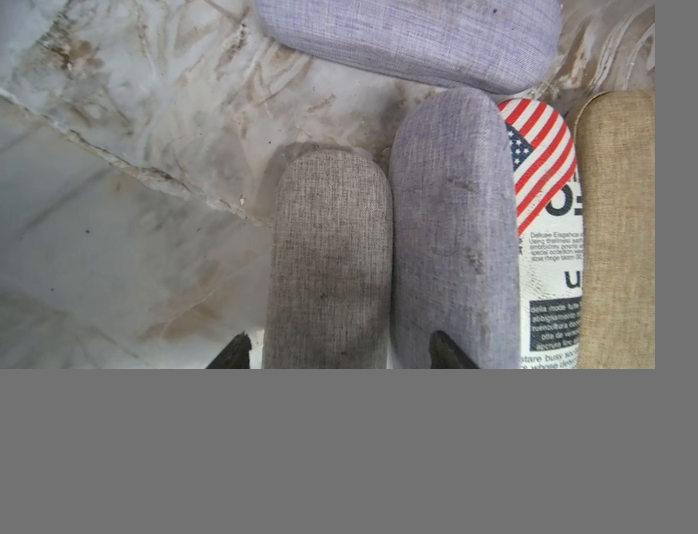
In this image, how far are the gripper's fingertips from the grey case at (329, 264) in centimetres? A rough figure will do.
It's 3 centimeters.
